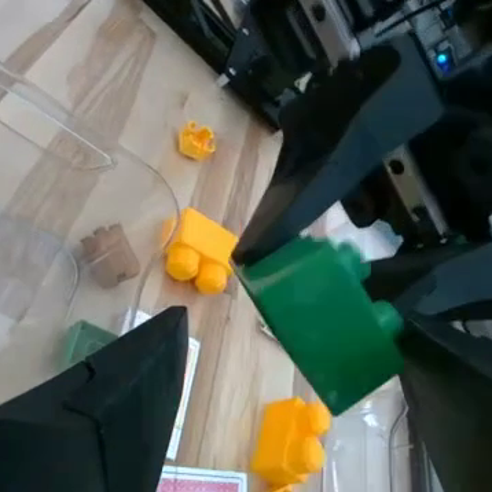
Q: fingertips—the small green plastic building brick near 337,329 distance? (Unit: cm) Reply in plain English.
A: Measured at the fingertips, my distance to the small green plastic building brick near 337,329 is 1.7 cm.
